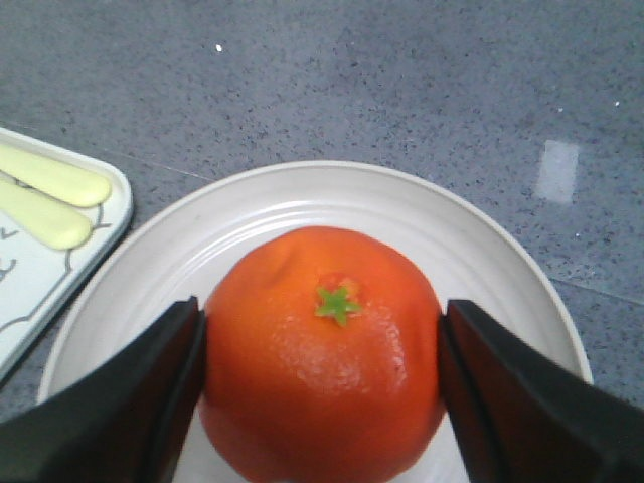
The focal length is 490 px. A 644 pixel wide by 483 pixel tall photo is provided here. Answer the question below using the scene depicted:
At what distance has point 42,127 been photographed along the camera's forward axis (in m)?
0.290

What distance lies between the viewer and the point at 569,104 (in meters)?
0.300

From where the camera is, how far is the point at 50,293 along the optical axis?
8.70 inches

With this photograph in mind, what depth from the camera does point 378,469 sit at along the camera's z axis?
0.336 ft

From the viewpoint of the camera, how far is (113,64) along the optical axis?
323 mm

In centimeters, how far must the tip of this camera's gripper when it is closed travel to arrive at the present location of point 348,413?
1.9

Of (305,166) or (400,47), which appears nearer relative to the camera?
(305,166)

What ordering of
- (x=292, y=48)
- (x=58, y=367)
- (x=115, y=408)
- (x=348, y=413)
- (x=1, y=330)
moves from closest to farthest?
(x=115, y=408), (x=348, y=413), (x=58, y=367), (x=1, y=330), (x=292, y=48)

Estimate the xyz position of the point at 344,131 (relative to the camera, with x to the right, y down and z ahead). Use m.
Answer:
(0.013, -0.052, 0.287)

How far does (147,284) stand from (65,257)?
5.3 cm

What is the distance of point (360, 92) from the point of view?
12.08 inches

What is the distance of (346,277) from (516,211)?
0.169 meters

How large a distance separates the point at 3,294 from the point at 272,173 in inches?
5.14

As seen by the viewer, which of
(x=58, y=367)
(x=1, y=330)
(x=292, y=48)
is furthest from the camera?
(x=292, y=48)

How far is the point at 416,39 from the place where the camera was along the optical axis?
0.338 meters

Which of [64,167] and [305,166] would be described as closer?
[305,166]

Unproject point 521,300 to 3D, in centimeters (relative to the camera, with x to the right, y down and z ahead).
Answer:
(8.6, 3.4, 21.6)

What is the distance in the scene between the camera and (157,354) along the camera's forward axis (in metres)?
0.090

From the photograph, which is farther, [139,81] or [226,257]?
[139,81]

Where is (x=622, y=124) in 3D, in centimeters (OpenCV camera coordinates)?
(17.3, -5.6, 28.9)

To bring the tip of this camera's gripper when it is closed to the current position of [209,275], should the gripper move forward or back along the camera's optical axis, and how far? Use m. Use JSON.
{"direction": "forward", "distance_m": 0.099}

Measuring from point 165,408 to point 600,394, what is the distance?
0.072 meters

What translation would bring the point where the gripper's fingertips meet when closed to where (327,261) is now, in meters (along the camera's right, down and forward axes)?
(0.002, -0.024, 0.001)

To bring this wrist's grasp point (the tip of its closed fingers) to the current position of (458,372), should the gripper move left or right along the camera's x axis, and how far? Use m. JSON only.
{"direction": "right", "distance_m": 0.029}

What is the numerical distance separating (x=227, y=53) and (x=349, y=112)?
97 millimetres

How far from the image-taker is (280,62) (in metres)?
0.324

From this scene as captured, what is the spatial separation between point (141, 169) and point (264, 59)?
0.370 ft
